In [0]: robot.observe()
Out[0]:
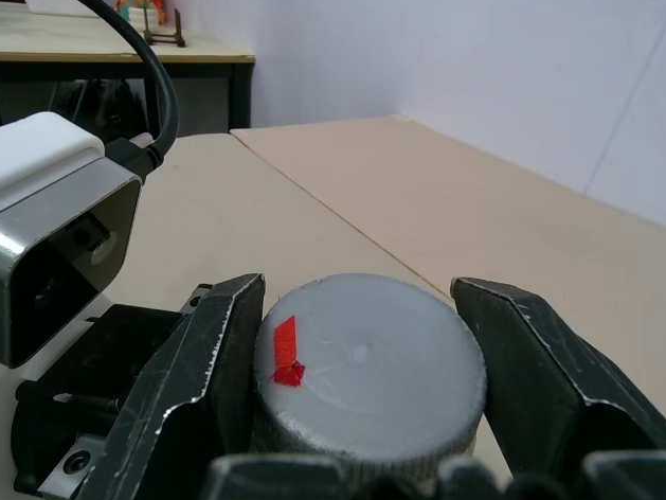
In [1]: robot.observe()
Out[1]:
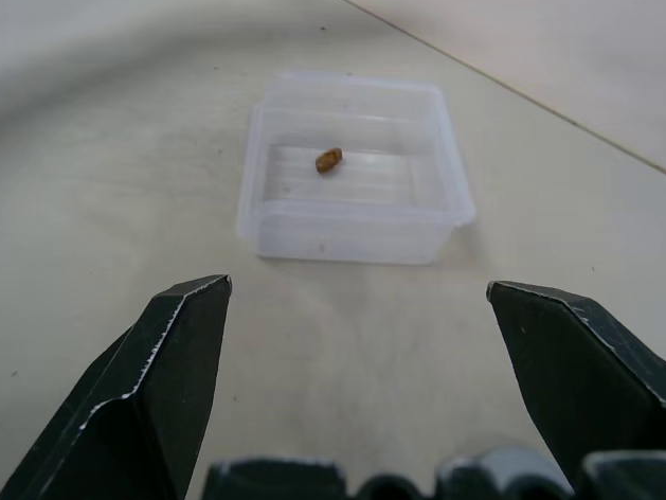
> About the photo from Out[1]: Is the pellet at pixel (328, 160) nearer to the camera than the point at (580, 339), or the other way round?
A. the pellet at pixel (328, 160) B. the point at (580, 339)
B
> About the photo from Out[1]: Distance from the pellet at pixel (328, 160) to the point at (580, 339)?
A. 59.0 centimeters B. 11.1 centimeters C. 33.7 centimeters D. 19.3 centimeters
D
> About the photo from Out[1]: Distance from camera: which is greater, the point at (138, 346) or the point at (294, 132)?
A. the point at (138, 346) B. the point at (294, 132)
B
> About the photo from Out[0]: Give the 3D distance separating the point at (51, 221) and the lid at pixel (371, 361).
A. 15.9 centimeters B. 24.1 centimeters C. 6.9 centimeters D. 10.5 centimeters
C
